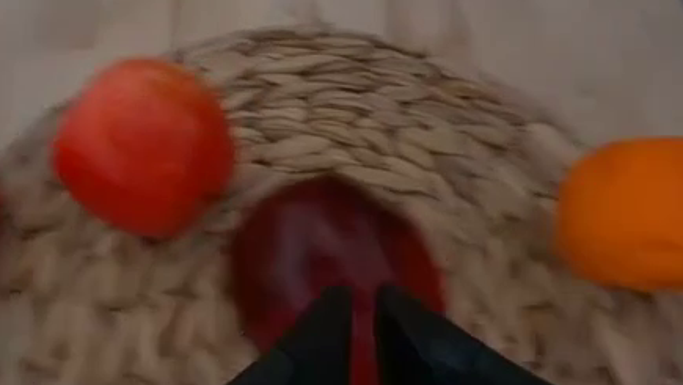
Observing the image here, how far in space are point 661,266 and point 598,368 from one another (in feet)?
0.205

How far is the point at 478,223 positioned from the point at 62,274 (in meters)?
0.202

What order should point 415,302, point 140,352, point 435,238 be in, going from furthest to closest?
1. point 435,238
2. point 140,352
3. point 415,302

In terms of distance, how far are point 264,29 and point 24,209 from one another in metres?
0.164

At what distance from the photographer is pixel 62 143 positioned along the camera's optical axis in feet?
0.651

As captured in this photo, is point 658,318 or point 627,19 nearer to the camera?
point 658,318

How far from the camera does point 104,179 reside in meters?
0.195

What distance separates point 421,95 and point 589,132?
0.099 metres

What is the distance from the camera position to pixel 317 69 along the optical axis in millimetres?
291

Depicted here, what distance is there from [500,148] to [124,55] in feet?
0.739

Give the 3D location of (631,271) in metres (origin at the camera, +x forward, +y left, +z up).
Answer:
(0.198, -0.113, -0.031)

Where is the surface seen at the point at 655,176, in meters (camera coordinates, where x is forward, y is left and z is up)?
(0.192, -0.117, 0.006)

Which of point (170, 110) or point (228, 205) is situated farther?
point (228, 205)

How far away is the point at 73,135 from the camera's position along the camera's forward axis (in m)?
0.193

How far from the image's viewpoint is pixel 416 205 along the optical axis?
258 mm

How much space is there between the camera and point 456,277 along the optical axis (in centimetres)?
24.2

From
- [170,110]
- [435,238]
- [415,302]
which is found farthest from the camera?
[435,238]

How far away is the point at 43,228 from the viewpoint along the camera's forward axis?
0.242 metres

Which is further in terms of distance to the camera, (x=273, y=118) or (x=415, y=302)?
(x=273, y=118)

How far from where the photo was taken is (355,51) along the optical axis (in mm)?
299

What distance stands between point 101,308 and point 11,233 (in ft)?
0.204

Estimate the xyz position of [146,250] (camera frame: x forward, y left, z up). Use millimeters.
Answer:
(240, 94, -28)

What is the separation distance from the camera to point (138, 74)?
19.4cm
